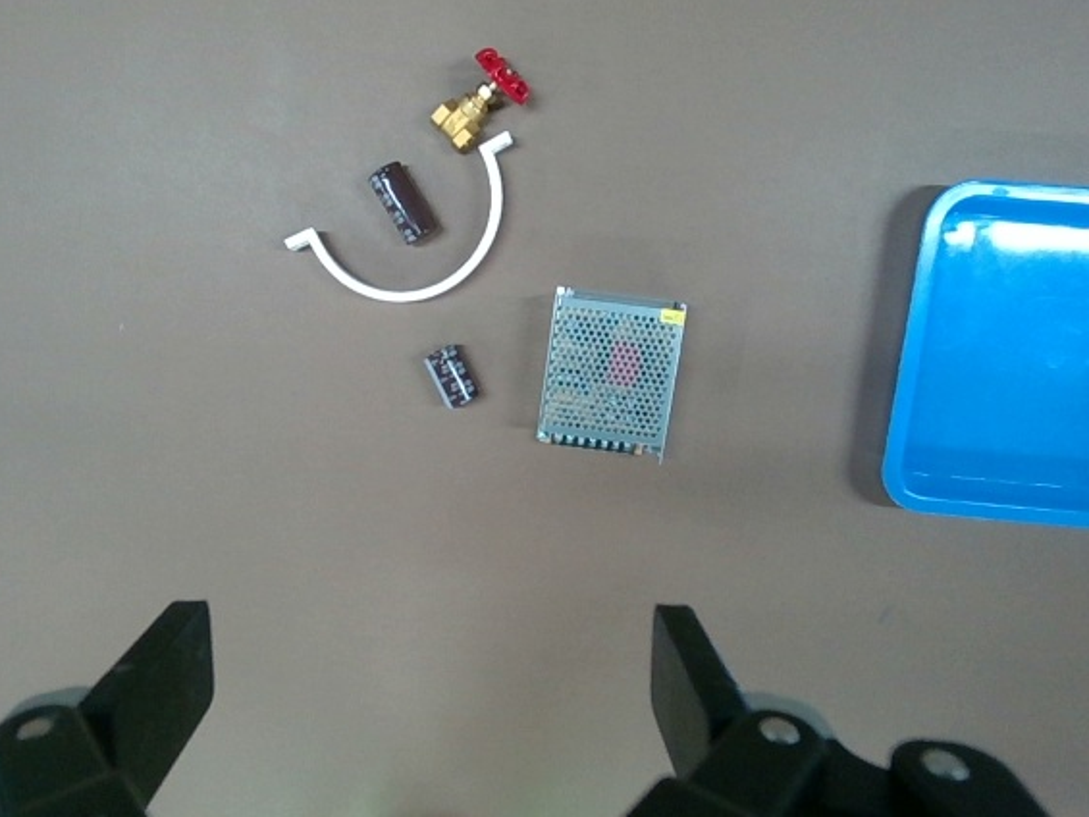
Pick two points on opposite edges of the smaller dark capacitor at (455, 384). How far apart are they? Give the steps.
Physical span: about 4.9 cm
Edges: (440, 350), (464, 404)
Span in the image = sqrt((464 - 440)^2 + (404 - 350)^2) = 59 px
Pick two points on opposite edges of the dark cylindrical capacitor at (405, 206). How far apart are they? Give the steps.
Physical span: about 6.6 cm
Edges: (382, 166), (425, 239)
Span in the image = sqrt((425 - 382)^2 + (239 - 166)^2) = 85 px
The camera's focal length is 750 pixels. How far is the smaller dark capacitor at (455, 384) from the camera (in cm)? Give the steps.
Distance = focal length * physical span / span in the image = 750 * 4.9 / 59 = 62.3 cm
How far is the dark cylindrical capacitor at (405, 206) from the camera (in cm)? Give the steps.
Distance = focal length * physical span / span in the image = 750 * 6.6 / 85 = 58.2 cm
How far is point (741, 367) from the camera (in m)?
0.618
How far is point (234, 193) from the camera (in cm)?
61.5
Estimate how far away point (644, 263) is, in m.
0.609
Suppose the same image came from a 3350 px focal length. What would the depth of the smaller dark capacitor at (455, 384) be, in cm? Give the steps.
Distance = focal length * physical span / span in the image = 3350 * 4.9 / 59 = 278.2 cm
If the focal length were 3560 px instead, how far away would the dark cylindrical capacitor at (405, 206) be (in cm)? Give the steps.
Distance = focal length * physical span / span in the image = 3560 * 6.6 / 85 = 276.4 cm
